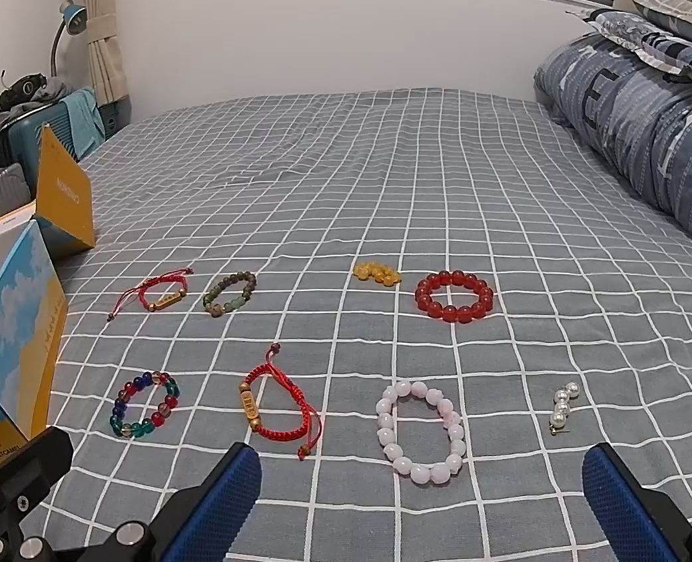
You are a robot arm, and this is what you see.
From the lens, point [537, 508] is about 0.189 meters away.
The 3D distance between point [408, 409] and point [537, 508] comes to 0.113 meters.
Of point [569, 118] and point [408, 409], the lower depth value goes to point [408, 409].
